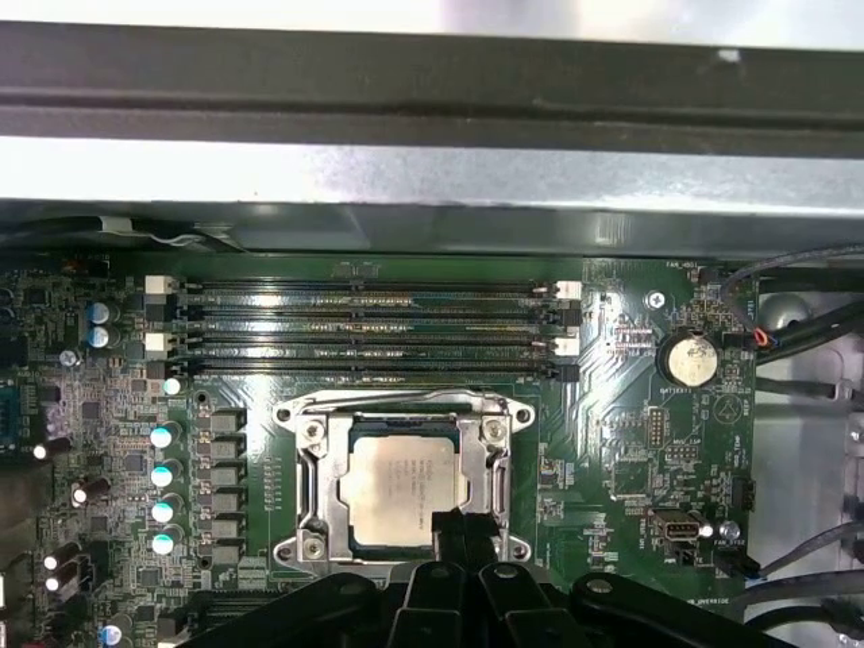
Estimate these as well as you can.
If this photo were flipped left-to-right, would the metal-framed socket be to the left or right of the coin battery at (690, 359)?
Right.

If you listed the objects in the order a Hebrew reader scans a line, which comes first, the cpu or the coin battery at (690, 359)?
The coin battery.

